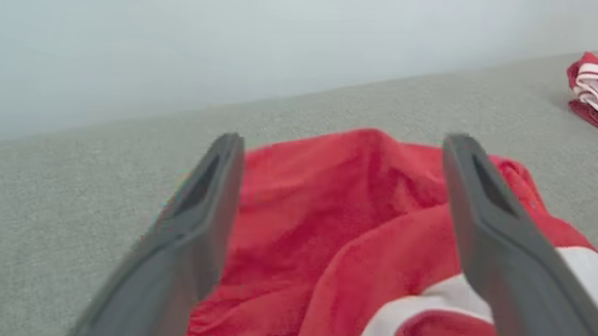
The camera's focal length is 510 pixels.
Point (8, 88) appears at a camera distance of 450 millimetres.
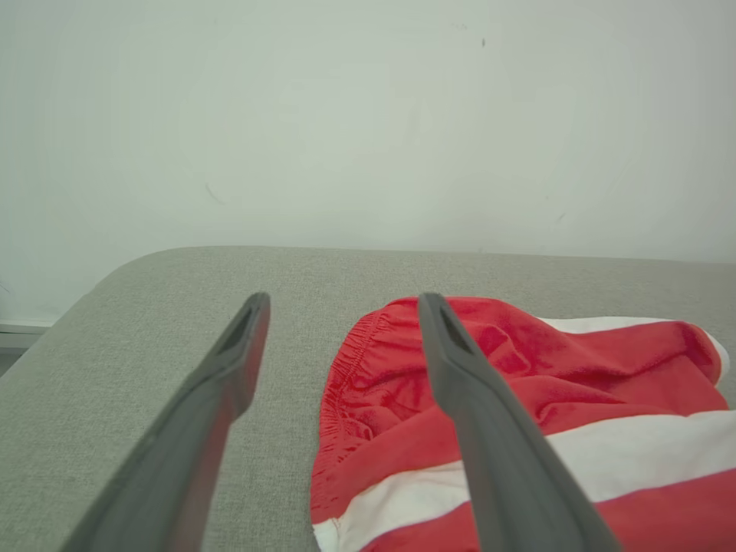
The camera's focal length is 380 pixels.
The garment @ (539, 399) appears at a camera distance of 204 millimetres.
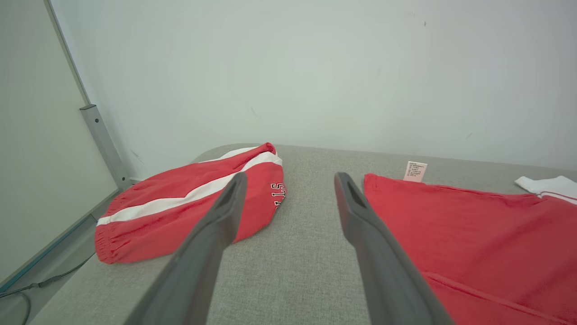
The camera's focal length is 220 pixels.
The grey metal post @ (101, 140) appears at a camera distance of 671 millimetres.
